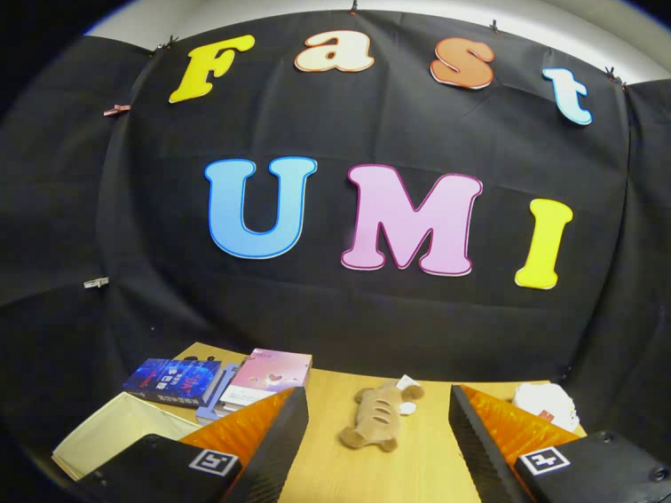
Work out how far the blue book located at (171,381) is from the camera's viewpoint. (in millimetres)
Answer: Around 567 mm.
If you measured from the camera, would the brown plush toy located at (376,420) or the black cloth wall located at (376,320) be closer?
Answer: I'd say the brown plush toy.
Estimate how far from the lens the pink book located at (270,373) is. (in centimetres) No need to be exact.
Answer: Estimated at 60 cm.
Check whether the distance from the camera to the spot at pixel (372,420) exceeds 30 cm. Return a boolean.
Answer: True
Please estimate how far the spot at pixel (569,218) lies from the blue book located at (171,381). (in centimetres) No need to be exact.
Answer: About 122 cm, straight-line.
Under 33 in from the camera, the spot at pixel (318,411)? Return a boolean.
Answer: True
